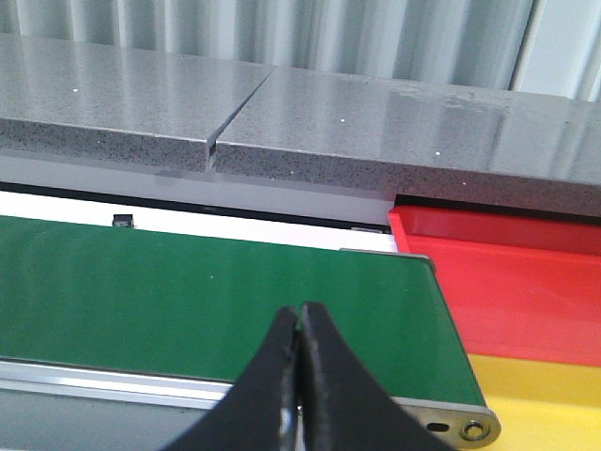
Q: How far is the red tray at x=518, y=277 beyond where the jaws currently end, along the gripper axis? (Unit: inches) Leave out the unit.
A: 13.5
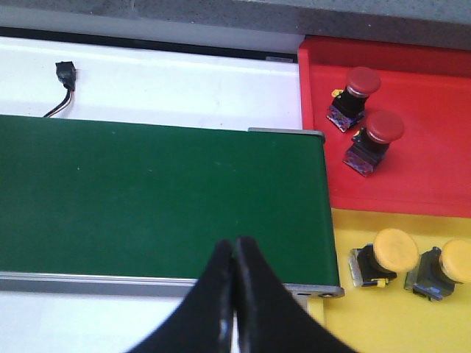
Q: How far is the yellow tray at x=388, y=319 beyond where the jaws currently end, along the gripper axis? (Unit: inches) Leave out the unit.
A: 6.9
